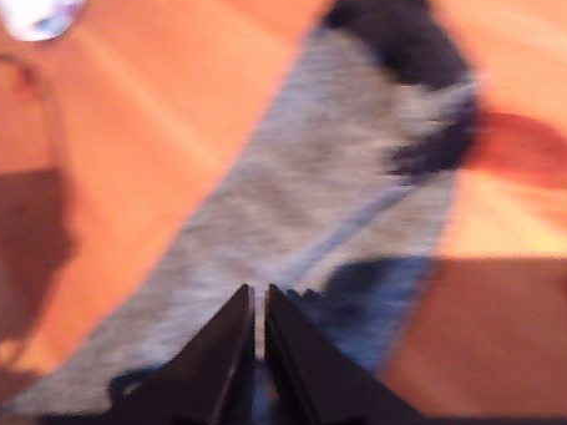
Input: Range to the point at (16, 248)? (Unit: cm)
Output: 22.8 centimeters
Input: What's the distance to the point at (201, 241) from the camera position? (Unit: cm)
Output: 18.3 centimeters
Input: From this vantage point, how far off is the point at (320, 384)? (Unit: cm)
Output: 8.8 centimeters
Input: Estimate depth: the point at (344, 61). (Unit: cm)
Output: 18.0 centimeters
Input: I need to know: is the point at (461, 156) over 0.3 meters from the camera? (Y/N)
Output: N
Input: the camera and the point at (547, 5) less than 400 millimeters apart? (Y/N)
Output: Y
